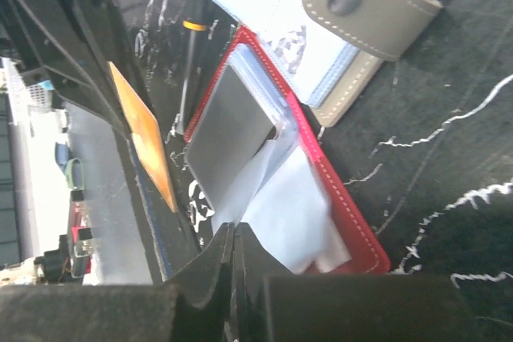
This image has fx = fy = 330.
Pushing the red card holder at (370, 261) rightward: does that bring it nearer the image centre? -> No.
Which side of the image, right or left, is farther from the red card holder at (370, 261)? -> Left.
